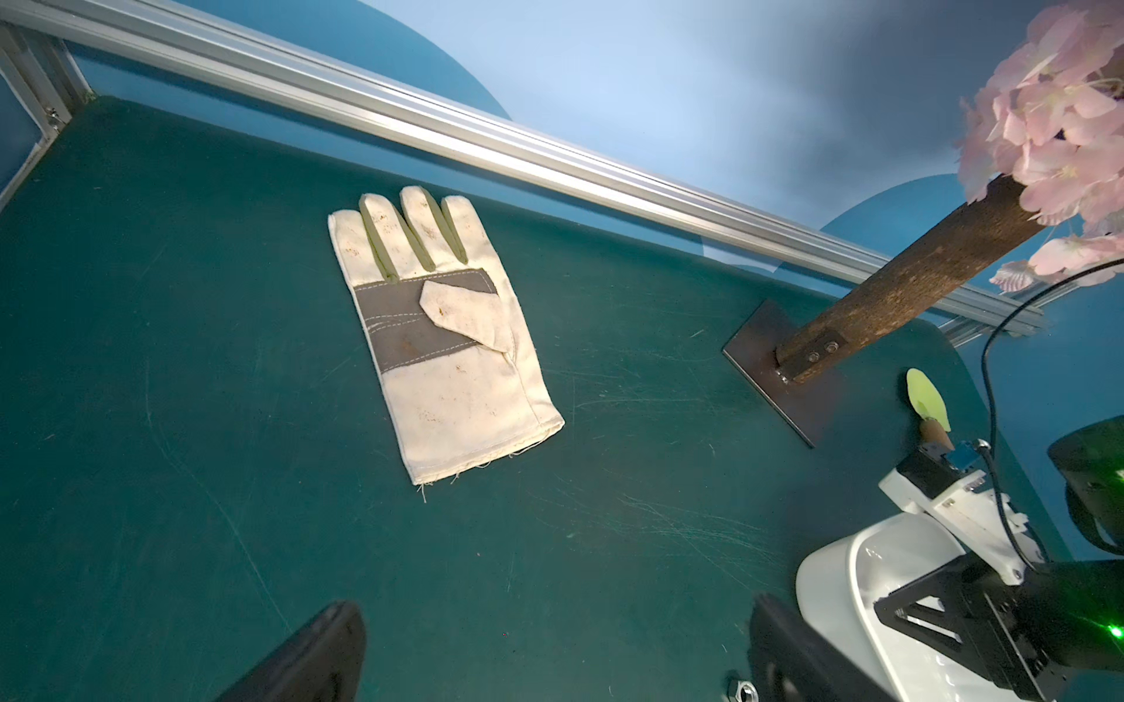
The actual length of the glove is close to 23 cm.
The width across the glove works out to 13 cm.
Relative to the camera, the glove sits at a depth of 30 cm.
